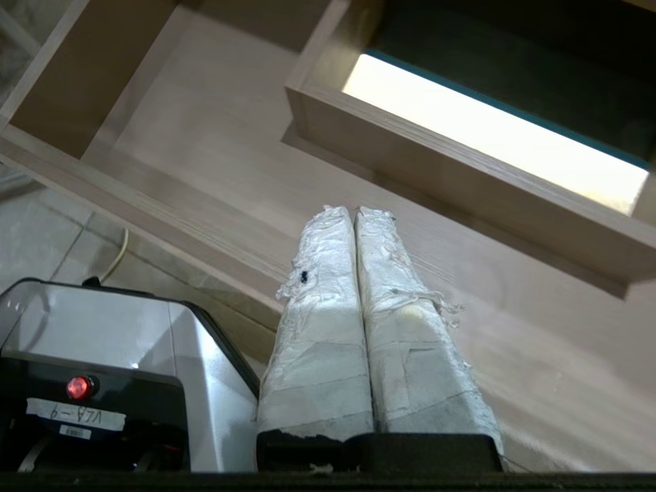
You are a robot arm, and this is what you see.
Operator: depth of point (x=568, y=19)
No need to be exact.
Robot: 23 inches
Operator: Depth reading at point (x=227, y=150)? No need to be exact.
Robot: 22 inches
Operator: If I drew a straight line from point (x=8, y=300) to the open drawer located at (x=202, y=143), how long would it be? No need to be exact.
Robot: 12 inches
Operator: Along the viewing direction, how far away is the open drawer located at (x=202, y=143)? No need to be exact.
Robot: 22 inches
Operator: How far apart are point (x=537, y=240) and point (x=498, y=267) in real space, point to point? No need to be exact.
Robot: 2 inches
Operator: What's the camera depth reading for point (x=498, y=267)? No need to be exact.
Robot: 20 inches
Operator: Does point (x=8, y=300) fall at a range of less than 9 inches from the camera? (Y/N)
Robot: N
Operator: What's the distance from my viewpoint to point (x=537, y=240)? No need to be exact.
Robot: 20 inches
